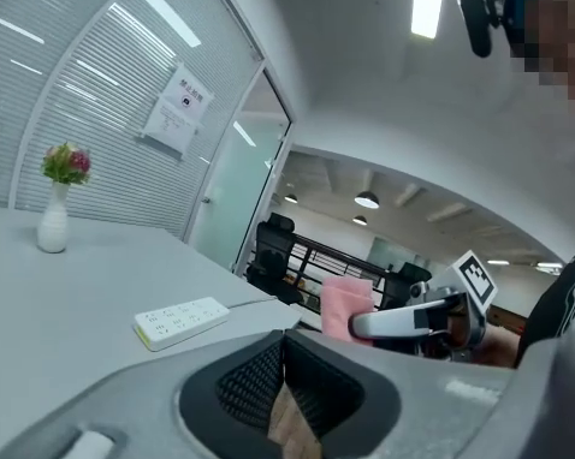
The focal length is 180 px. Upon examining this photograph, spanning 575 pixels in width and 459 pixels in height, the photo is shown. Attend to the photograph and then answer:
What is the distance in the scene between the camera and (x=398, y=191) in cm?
385.4

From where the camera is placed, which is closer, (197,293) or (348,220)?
(197,293)

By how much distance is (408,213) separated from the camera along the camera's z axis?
3999mm

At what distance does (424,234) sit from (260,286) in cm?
421.1

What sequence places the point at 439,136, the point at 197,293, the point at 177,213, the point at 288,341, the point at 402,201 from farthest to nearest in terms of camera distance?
the point at 402,201, the point at 439,136, the point at 177,213, the point at 197,293, the point at 288,341

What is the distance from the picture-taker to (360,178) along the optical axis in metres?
4.229

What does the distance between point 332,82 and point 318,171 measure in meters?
2.466

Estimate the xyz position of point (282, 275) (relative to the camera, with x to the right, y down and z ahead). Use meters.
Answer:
(-0.064, 0.546, 2.078)

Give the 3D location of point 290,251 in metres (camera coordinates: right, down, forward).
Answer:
(0.036, 0.270, 2.172)

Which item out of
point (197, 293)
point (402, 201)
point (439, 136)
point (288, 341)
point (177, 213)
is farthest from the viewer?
point (402, 201)

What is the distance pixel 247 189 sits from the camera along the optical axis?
2.150 metres

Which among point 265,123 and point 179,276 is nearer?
point 179,276

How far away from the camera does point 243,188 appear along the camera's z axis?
2103 mm

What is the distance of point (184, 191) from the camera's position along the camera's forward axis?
1.207 meters

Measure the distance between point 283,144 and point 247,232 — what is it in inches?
49.46

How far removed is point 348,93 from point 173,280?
3088 millimetres

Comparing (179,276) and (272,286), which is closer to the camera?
(179,276)

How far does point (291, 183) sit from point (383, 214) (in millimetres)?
2539

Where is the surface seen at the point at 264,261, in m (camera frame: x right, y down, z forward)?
(-0.260, 0.352, 1.963)

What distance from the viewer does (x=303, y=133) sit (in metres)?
2.399

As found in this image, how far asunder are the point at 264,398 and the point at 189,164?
4.614ft

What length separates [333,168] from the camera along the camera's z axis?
14.902ft

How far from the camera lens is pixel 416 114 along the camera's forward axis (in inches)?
75.89
